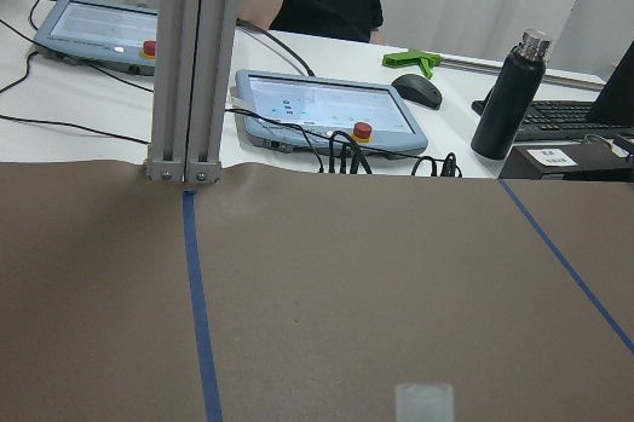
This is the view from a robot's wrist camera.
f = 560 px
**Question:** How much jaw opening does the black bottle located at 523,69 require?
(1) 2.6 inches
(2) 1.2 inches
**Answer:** 1

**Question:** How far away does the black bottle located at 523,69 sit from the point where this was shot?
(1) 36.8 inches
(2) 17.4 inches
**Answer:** 1

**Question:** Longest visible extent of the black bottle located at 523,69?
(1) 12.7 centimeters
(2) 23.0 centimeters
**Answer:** 2

